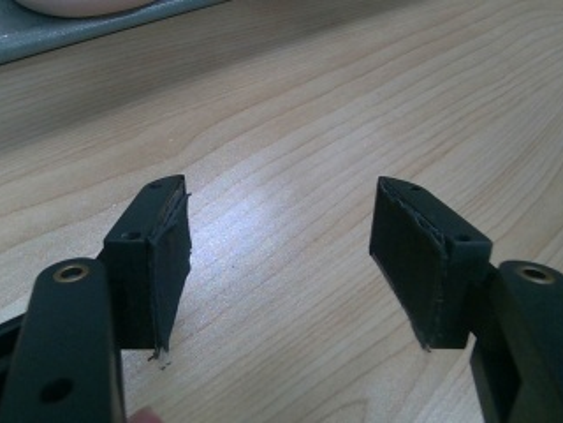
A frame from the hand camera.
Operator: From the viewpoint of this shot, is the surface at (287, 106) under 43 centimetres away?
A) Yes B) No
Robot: A) Yes
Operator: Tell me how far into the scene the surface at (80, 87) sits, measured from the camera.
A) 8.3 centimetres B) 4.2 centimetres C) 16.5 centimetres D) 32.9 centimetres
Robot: C) 16.5 centimetres
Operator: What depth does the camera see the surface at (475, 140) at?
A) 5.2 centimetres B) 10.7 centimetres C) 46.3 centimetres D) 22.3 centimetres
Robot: D) 22.3 centimetres
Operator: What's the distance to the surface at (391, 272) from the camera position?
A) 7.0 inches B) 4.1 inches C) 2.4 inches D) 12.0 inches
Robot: B) 4.1 inches
